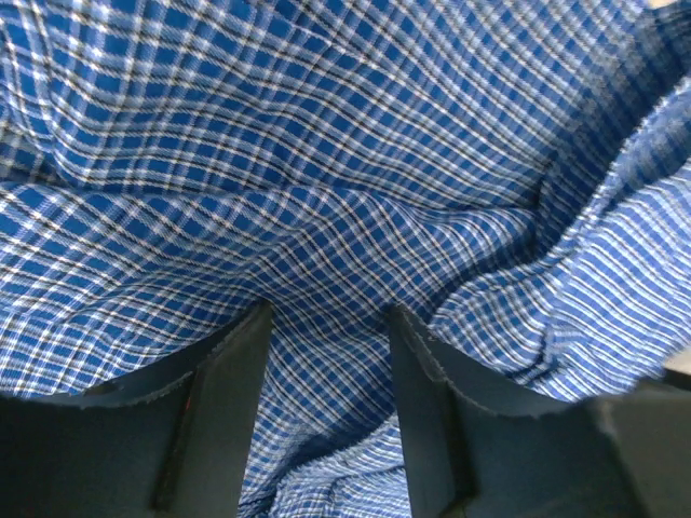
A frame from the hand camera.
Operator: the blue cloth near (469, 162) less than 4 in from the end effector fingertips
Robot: yes
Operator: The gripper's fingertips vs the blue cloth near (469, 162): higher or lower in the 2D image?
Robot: lower
